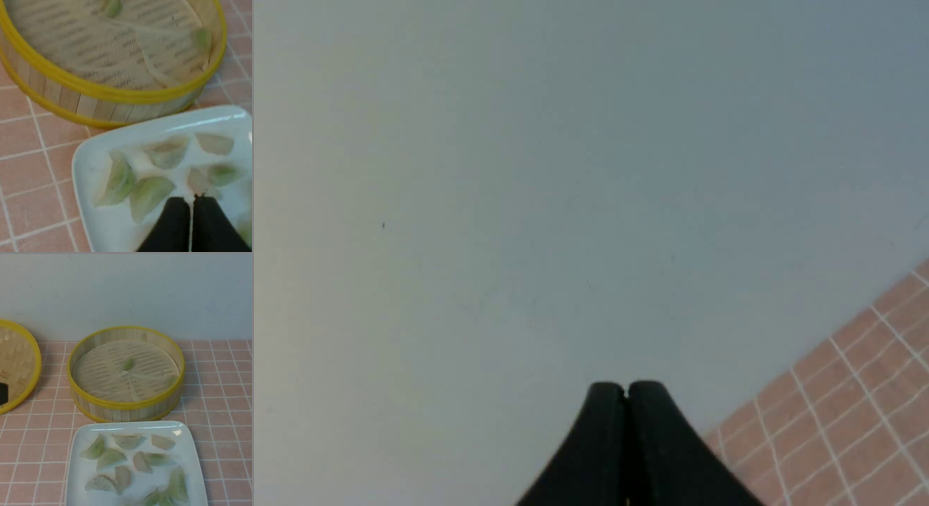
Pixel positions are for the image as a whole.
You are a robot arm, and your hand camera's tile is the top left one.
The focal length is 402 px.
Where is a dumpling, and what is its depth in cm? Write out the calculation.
Pixel: (148, 192)
Endpoints: (130, 210), (165, 178)
Size in pixels = √((165 - 130)² + (210 - 178)²) = 47 px
Actual size ≈ 5.1 cm
Depth = focal length × actual size / size in pixels = 402 × 5.1 / 47 = 43.6 cm
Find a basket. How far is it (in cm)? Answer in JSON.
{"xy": [101, 93], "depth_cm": 39.0}
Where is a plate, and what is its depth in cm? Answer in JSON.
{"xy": [88, 169], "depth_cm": 39.2}
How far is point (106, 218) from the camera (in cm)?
38.5
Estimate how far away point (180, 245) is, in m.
0.087
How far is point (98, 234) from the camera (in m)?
0.373
